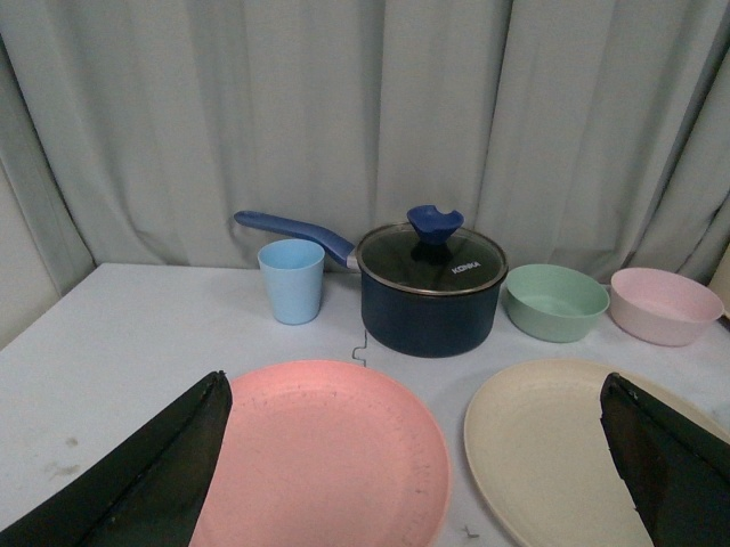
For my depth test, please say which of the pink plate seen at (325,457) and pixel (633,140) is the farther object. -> pixel (633,140)
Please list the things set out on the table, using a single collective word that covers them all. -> Kitchenware
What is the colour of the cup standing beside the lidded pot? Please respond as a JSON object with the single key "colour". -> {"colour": "light blue"}
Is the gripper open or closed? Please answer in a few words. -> The gripper is open.
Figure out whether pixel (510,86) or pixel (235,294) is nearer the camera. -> pixel (510,86)
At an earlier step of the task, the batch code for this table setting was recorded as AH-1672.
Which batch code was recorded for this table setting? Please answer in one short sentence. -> The recorded batch code was AH-1672.
